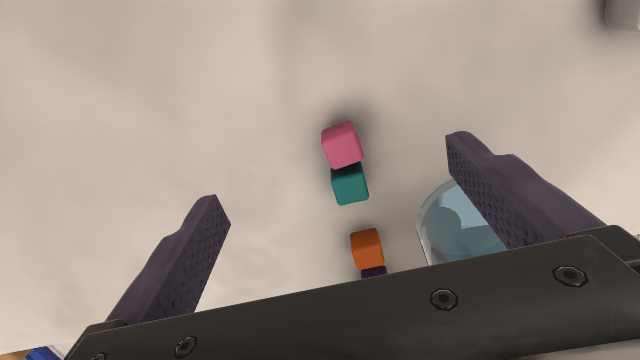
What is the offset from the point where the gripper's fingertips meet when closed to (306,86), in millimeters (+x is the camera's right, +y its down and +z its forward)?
(-13, -59, 42)

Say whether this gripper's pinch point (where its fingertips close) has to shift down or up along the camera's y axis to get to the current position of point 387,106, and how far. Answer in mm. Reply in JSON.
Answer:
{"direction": "up", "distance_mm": 48}

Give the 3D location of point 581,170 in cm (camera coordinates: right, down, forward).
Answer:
(18.3, -0.7, 22.0)

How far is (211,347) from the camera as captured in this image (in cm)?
6.1

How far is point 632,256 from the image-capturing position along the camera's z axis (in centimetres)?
6.5

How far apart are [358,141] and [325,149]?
20mm

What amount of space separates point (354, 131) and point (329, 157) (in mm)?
22

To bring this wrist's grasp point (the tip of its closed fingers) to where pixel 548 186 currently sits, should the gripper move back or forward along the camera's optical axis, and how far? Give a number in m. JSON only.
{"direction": "back", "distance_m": 0.061}

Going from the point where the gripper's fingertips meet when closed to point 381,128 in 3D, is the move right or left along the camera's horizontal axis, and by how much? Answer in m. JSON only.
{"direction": "right", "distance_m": 0.036}

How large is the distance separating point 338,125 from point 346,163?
0.083 ft

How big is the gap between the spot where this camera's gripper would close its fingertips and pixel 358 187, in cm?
5.4

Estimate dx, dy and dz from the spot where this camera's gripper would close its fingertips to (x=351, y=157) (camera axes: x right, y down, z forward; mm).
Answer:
(15, -15, 40)

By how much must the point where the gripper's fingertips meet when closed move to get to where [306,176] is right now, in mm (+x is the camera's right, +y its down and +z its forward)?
(-14, -4, 72)

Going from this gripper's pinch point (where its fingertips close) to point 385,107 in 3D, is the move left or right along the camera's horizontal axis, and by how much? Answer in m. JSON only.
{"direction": "right", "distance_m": 0.037}

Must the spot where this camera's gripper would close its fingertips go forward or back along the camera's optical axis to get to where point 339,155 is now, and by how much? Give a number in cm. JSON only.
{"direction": "forward", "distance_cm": 4.0}

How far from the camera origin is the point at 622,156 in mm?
215

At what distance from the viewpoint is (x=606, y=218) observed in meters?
0.24

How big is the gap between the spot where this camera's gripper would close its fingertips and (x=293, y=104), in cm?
7.1

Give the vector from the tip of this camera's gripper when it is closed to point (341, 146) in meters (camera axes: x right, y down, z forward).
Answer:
(0.008, -0.022, 0.037)

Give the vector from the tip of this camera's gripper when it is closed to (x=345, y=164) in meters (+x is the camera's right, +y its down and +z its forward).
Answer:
(0.011, -0.011, 0.043)
